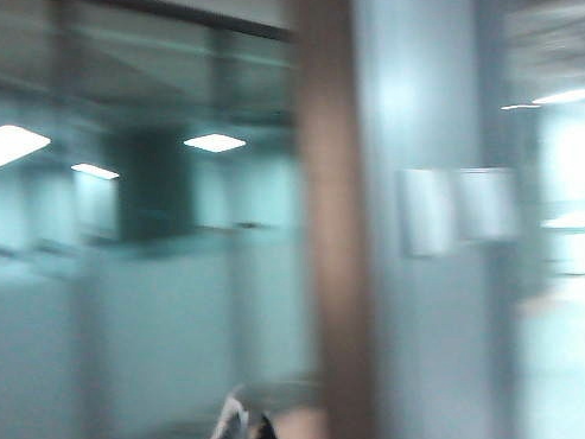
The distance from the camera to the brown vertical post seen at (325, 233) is 0.55 m.
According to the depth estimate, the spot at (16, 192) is 2.66 m from the camera.
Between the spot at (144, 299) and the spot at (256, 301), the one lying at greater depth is the spot at (256, 301).
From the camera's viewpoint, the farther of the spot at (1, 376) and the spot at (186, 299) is the spot at (186, 299).
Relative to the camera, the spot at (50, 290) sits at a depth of 2.74 m.
